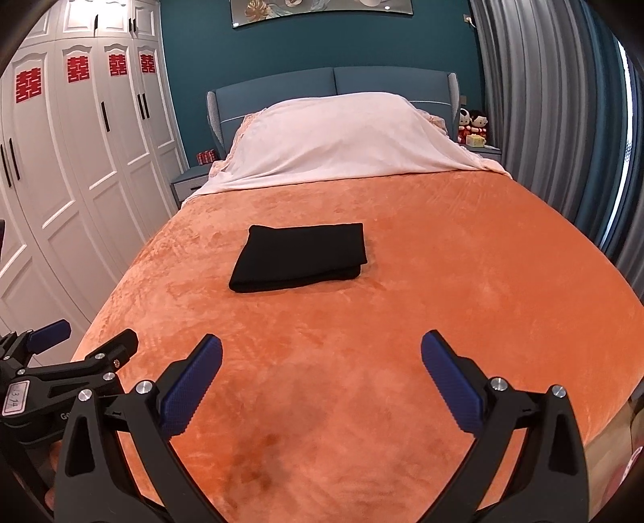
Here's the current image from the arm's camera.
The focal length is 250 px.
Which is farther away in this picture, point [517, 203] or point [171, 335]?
Point [517, 203].

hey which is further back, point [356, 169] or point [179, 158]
Point [179, 158].

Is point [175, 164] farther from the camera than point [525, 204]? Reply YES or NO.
YES.

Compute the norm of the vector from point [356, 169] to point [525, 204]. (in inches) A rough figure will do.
31 inches.

